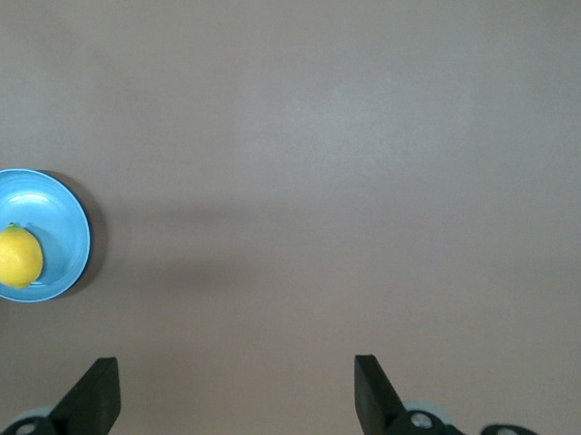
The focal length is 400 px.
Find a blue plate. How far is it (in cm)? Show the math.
Position in the image: (26, 198)
Opposite edges: (22, 169), (22, 301)
Apparent span = 301 - 169 = 132 px
Real span ≈ 19.6 cm
Depth = focal length · real span / apparent span = 400 · 19.6 / 132 = 59.4 cm
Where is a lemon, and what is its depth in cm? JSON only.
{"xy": [17, 256], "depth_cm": 54.5}
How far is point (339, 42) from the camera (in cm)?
55.5
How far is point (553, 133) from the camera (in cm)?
56.4
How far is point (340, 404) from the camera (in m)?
0.62
